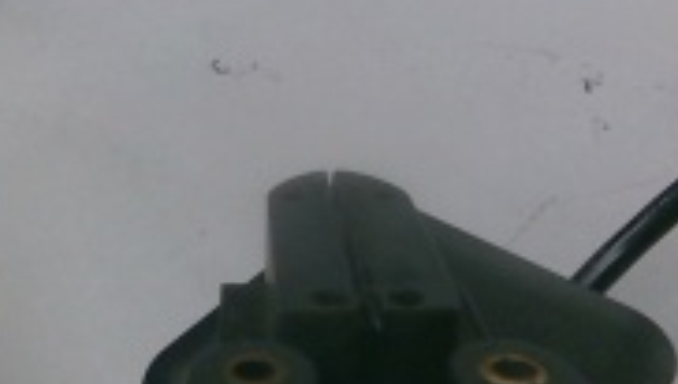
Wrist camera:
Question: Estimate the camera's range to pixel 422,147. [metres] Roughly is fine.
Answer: Estimated at 0.25 m.

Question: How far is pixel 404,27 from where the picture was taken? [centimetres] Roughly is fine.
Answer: I'd say 32 cm.

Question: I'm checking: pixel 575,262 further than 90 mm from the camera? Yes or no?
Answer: Yes.

